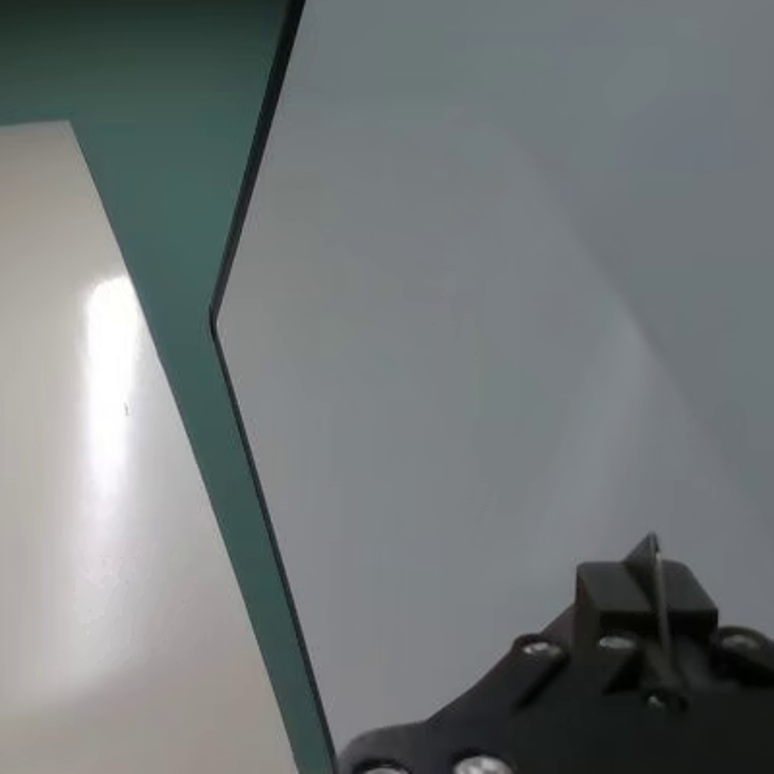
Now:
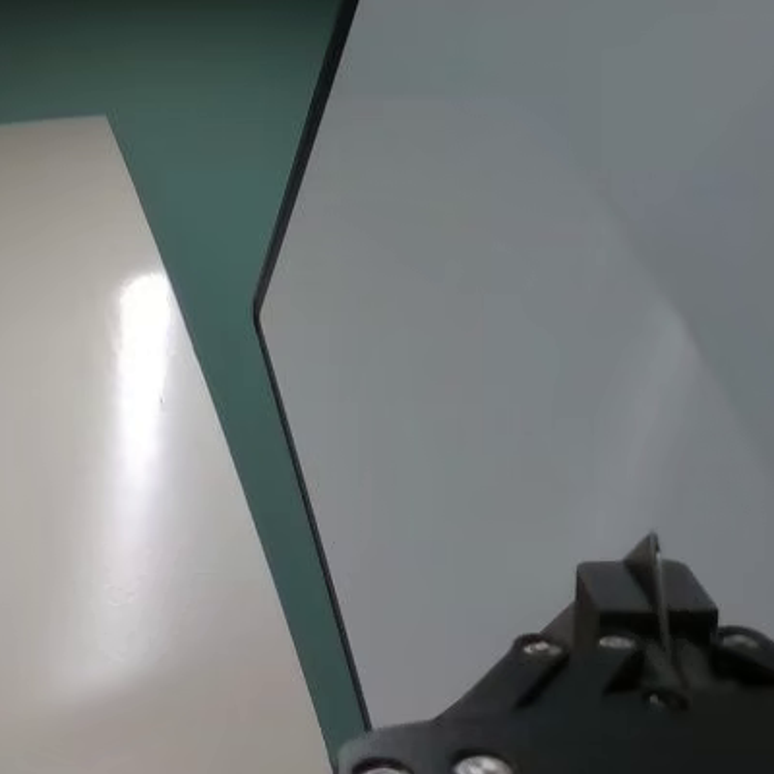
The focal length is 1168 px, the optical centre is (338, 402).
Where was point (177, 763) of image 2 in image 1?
[143, 765]
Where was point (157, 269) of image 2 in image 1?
[121, 275]
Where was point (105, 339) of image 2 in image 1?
[69, 345]
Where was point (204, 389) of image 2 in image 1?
[168, 394]
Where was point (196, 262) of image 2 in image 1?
[161, 267]
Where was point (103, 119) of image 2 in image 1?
[66, 124]
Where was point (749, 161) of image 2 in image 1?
[659, 179]
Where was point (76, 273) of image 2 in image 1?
[40, 280]
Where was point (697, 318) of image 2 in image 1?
[617, 327]
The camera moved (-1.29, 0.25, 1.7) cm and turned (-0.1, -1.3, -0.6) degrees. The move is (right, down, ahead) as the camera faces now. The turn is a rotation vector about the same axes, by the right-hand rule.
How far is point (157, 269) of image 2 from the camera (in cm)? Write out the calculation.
Match in image 1: (121, 275)
Lens distortion: small
With the camera's turn undone = (121, 275) rotated by (0.1, 1.3, 0.6) degrees = (150, 271)
Parallax in x = 150 - 157 = -7 px, too small to triangulate
Estimated depth ~ 163.1 cm
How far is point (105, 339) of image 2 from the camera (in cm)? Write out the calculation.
Match in image 1: (69, 345)
Lens distortion: small
With the camera's turn undone = (69, 345) rotated by (0.1, 1.3, 0.6) degrees = (97, 341)
Parallax in x = 97 - 105 = -8 px, too small to triangulate
Estimated depth ~ 153.1 cm
